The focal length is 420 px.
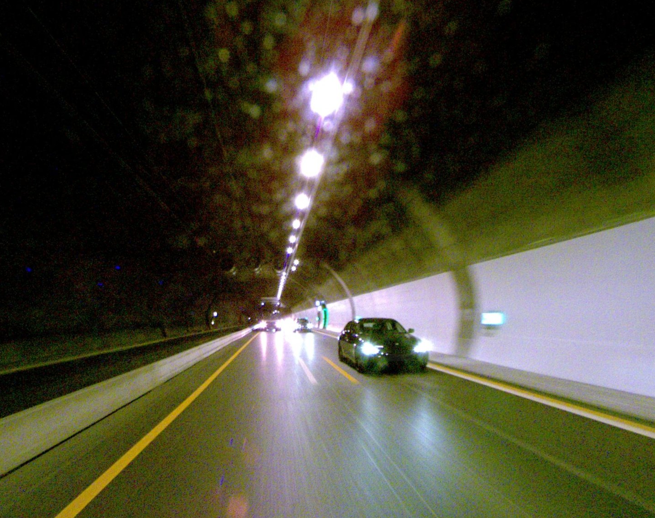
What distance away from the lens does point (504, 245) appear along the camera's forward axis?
38.9 feet

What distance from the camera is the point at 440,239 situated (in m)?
14.9

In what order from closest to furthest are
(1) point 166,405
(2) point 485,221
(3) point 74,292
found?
(1) point 166,405 → (2) point 485,221 → (3) point 74,292

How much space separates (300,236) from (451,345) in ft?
50.5

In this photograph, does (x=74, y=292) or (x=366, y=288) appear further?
(x=366, y=288)

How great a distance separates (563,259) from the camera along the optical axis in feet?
32.7

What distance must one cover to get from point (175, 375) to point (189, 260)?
25197 mm

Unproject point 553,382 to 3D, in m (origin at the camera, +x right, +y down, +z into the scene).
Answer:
(5.00, 2.81, 9.86)

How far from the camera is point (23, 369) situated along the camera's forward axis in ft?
42.5

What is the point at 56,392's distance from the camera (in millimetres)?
8843

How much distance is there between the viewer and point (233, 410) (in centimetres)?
709

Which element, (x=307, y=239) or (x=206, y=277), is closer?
(x=307, y=239)

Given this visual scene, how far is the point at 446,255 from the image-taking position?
50.0 feet

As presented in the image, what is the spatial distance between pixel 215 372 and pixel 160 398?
4113 millimetres

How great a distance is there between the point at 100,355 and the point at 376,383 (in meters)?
14.9

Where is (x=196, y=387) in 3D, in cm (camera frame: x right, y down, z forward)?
(-322, 310, 951)

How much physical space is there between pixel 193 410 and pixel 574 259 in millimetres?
8401

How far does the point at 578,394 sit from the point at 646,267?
2.60 meters

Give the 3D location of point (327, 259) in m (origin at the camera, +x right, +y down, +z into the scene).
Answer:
(-0.21, 0.07, 31.80)

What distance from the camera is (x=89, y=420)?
5462mm

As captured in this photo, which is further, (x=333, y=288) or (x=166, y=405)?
(x=333, y=288)

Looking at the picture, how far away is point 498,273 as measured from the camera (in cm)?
1257

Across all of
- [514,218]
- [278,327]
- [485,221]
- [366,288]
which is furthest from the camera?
[278,327]
